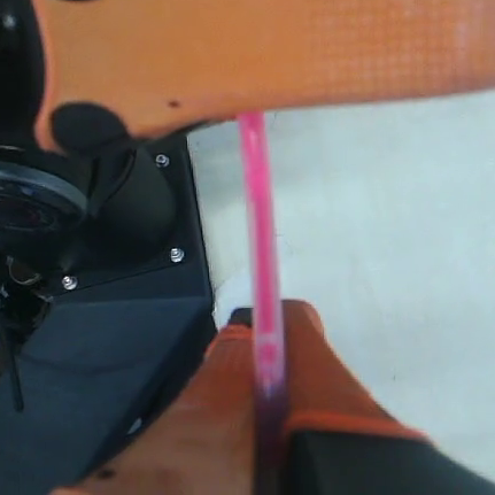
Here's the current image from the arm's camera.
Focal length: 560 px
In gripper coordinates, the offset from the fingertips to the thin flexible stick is 0.001 meters to the left, 0.019 meters up and 0.023 meters back.
